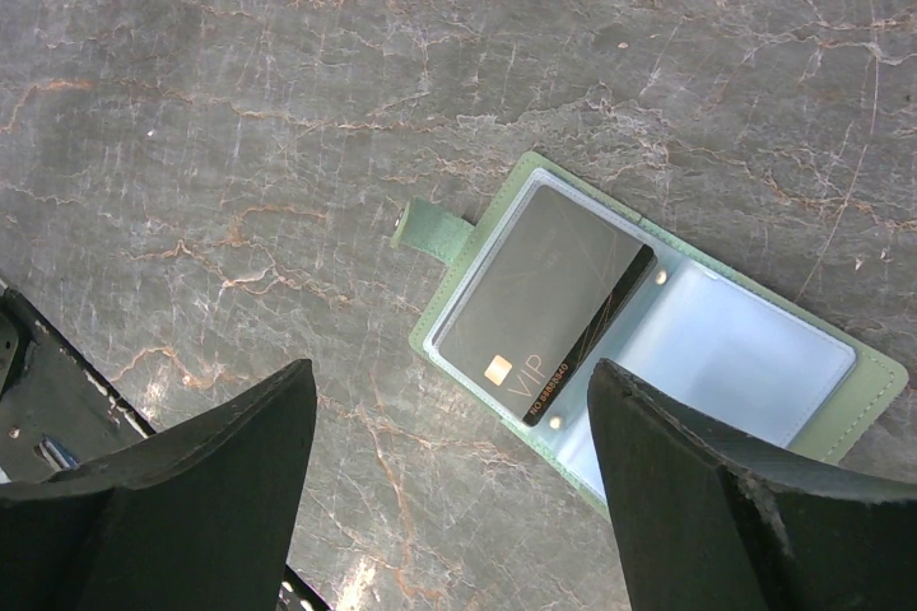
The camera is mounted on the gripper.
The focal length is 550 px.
Side of the black credit card near [566, 267] the gripper is on (as seen in the image): left
To get to the spot where the black credit card near [566, 267] is, the small green strap near [431, 229] should go, by the camera's axes, 2 inches to the right, 1 inch down and 1 inch back.
